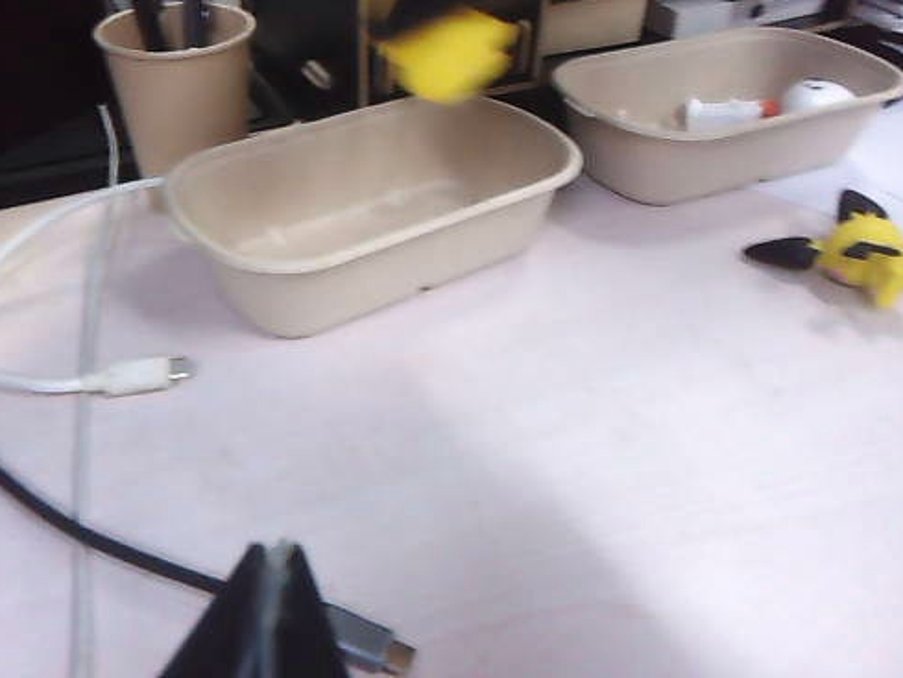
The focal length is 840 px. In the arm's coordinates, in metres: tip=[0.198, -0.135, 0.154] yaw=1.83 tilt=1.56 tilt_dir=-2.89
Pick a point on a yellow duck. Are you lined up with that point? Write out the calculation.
Yellow duck: at (868, 254)
Going straight down, the gripper lands: below the image
Error right in the image ≈ 0.218 m
Error up in the image ≈ 0.241 m
Image right, in the arm's axes = (cos(yaw), sin(yaw)) = (cos(1.83), sin(1.83)) = (-0.256, 0.967)
Image up, in the arm's axes = (-sin(yaw), cos(yaw)) = (-0.967, -0.256)
Move = error right · image right + error up · image up = 0.218 · (-0.256, 0.967) + 0.241 · (-0.967, -0.256) = (-0.289, 0.149) m
Goal = tip + move = (0.198, -0.135) + (-0.289, 0.149) = (-0.091, 0.014) m
Length of the move = √((-0.289)² + 0.149²) = 0.325 m
Lined up (within 0.02 m)? 0.325 ≥ 0.02, so no
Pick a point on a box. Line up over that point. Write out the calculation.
Box: at (626, 96)
Going straight down, the gripper lands: below the image
Error right in the image ≈ 0.161 m
Error up in the image ≈ 0.406 m
Image right, in the arm's axes = (cos(yaw), sin(yaw)) = (cos(1.83), sin(1.83)) = (-0.256, 0.967)
Image up, in the arm's axes = (-sin(yaw), cos(yaw)) = (-0.967, -0.256)
Move = error right · image right + error up · image up = 0.161 · (-0.256, 0.967) + 0.406 · (-0.967, -0.256) = (-0.434, 0.052) m
Goal = tip + move = (0.198, -0.135) + (-0.434, 0.052) = (-0.236, -0.083) m
Length of the move = √((-0.434)² + 0.052²) = 0.437 m
Lined up before the move (within 0.02 m)? 0.437 ≥ 0.02, so no
